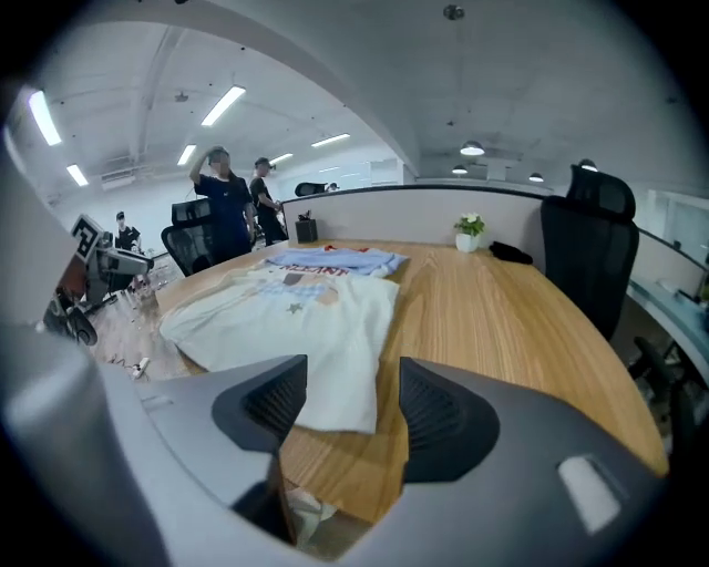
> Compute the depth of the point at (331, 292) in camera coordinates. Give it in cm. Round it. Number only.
32
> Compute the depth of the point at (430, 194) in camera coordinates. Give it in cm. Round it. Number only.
62
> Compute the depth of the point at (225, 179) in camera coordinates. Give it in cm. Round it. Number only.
101
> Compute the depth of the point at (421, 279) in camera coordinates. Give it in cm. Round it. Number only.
38
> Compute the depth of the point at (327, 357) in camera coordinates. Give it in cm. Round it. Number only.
19
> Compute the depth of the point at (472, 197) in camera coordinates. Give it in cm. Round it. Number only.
55
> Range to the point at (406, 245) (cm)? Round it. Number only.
69
